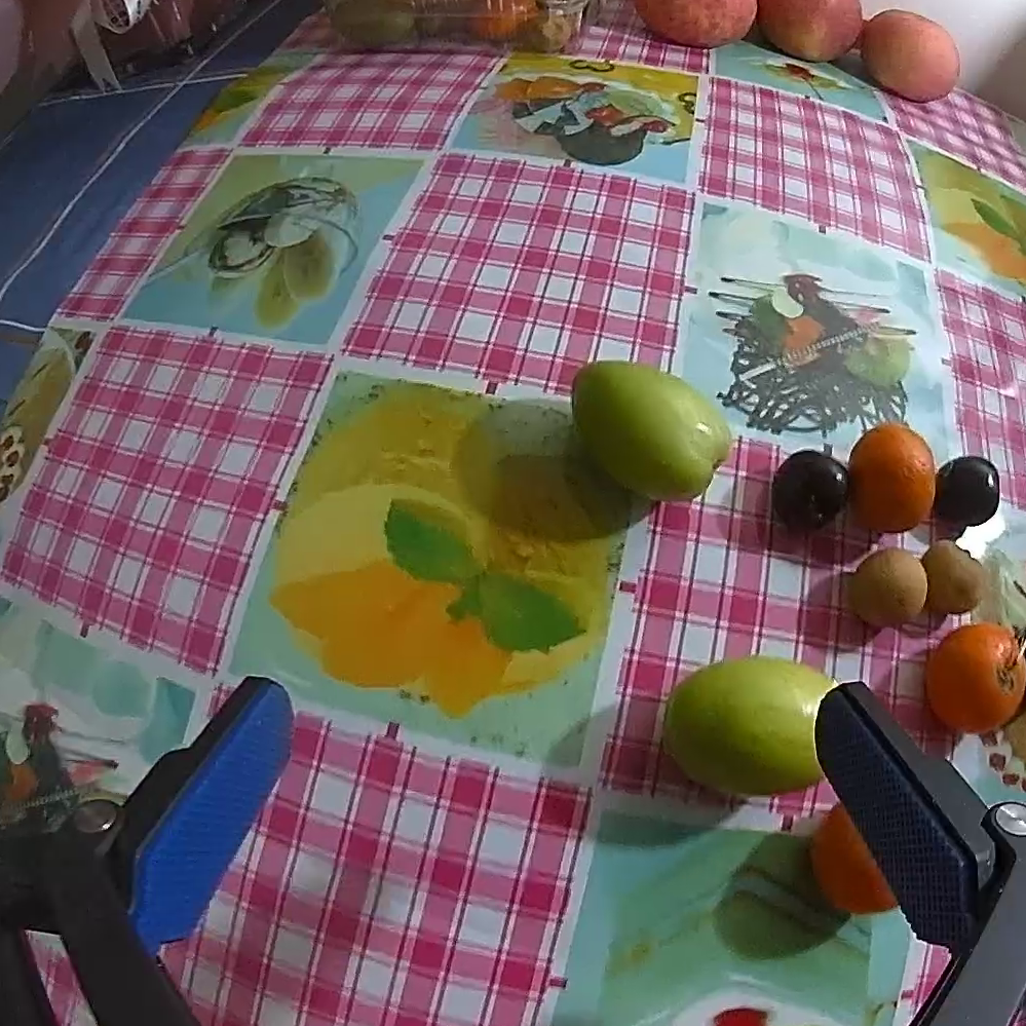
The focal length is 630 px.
If a cloth is pulled across the picture starting from the right edge, which gets covered first: the fruit seen at x=649, y=429 or the orange seen at x=975, y=671?
The orange.
Tap the fruit seen at x=649, y=429 on its side farthest from the orange seen at x=975, y=671. Does it scoot right or left as the camera sees it?
Right.
